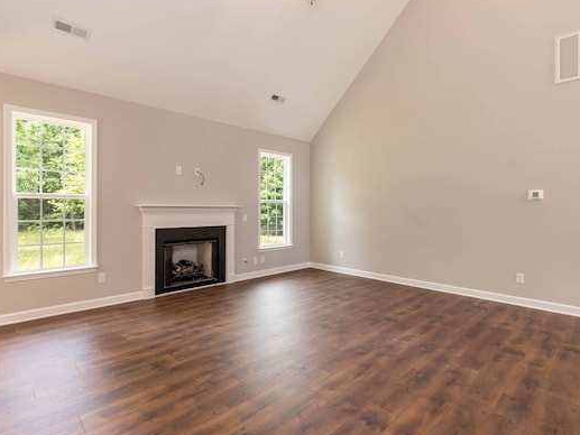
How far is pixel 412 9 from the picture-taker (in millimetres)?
4902

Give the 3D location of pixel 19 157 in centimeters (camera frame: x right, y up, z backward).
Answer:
(-185, 41, -217)

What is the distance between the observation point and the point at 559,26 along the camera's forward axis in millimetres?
3796

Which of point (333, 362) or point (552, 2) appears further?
point (552, 2)

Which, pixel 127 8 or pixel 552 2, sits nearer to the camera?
pixel 127 8

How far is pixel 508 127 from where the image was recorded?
4167 millimetres

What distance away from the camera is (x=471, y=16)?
4.40 m

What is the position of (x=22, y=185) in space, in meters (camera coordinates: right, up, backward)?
(-2.28, 0.27, -2.71)

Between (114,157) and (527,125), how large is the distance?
5111 millimetres

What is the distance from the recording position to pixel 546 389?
7.43ft

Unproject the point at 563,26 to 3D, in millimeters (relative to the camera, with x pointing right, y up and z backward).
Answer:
(3140, 2199, -3768)

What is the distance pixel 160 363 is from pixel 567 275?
4.43m

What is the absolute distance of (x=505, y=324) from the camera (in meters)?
3.48

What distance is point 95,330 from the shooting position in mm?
3139

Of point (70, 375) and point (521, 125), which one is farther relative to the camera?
point (521, 125)

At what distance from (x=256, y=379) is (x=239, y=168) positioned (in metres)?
3.67

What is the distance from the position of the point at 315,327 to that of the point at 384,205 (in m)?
2.78

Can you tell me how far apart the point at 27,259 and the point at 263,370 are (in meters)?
2.04

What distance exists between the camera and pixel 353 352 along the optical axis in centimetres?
277

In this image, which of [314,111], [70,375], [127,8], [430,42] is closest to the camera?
[70,375]

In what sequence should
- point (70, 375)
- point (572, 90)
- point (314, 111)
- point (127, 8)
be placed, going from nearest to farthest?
point (70, 375)
point (127, 8)
point (572, 90)
point (314, 111)

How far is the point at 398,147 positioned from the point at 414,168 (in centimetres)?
44

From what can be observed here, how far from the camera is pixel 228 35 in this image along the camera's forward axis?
3876mm
